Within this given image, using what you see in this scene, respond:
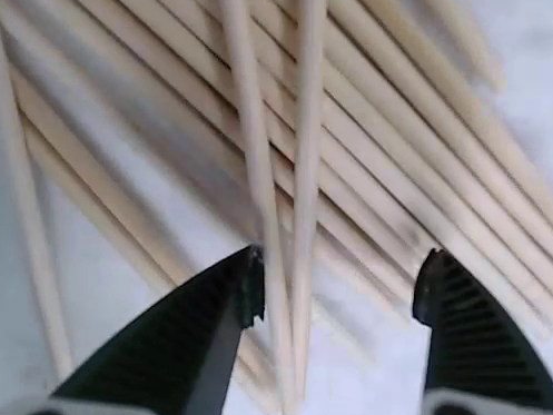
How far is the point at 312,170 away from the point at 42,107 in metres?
0.069

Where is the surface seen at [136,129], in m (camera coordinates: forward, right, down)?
(0.128, -0.036, -0.020)

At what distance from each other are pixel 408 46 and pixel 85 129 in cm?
8.2

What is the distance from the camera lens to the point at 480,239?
0.141m

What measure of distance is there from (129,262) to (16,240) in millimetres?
33

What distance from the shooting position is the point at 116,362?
9.0cm

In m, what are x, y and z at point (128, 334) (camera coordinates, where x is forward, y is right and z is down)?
(0.097, -0.028, 0.024)

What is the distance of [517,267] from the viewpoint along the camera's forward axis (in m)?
0.145

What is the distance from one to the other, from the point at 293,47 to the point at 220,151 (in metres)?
0.033

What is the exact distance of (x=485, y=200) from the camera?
0.134 meters

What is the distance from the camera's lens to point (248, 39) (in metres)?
0.112

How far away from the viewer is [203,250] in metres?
0.145

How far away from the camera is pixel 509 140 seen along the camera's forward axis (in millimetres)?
125

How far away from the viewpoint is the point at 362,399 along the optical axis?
6.91 inches

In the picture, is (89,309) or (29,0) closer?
(29,0)

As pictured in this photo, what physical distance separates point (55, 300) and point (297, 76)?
0.099m

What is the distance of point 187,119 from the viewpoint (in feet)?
0.410

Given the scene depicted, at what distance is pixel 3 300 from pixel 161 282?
5.0cm

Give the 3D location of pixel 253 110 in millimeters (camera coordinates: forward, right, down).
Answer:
(119, -6, -23)

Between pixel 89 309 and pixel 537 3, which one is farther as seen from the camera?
pixel 89 309
